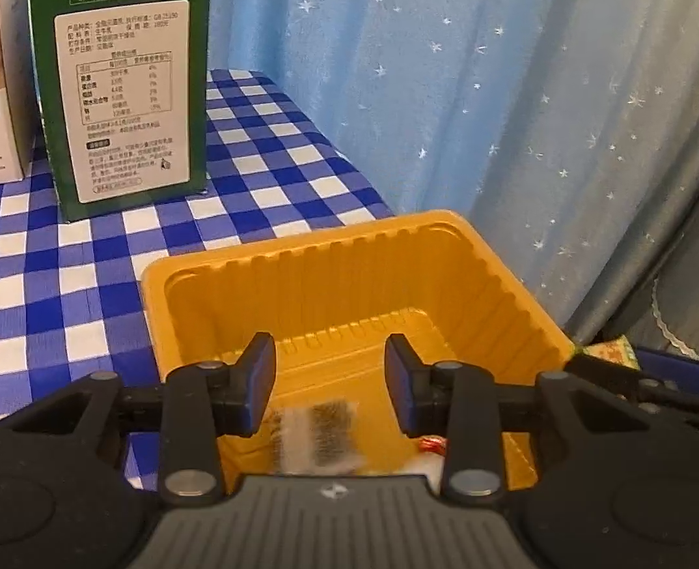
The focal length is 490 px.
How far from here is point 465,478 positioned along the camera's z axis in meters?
0.065

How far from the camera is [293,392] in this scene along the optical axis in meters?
0.284

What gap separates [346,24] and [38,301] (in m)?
0.551

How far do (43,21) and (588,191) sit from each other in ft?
3.105

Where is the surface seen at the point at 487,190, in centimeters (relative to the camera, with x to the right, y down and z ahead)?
(28.5, -18.8, 95.7)

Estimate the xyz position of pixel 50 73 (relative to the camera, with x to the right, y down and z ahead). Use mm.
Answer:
(-196, -132, 251)

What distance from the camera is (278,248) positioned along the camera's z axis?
0.274 m

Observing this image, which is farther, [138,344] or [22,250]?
[22,250]

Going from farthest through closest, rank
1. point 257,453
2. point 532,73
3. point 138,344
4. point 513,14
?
1. point 532,73
2. point 513,14
3. point 138,344
4. point 257,453

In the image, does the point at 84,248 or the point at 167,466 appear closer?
the point at 167,466

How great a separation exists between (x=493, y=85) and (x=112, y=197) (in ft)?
2.196

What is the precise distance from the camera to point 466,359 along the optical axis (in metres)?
0.315

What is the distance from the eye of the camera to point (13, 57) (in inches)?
12.03

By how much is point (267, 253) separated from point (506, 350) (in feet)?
0.510

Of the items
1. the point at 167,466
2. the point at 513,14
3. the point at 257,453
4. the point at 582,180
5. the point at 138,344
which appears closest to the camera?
the point at 167,466

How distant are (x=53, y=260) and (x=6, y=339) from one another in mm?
75

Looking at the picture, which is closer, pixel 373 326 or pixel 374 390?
pixel 374 390

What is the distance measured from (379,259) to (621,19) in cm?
69.3

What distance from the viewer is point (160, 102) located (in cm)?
31.2

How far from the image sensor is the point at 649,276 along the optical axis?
107.8 cm

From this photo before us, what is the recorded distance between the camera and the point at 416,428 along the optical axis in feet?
0.330

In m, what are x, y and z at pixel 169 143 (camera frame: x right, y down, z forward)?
(-0.137, -0.105, 0.340)

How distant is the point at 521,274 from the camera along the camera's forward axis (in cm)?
105.0
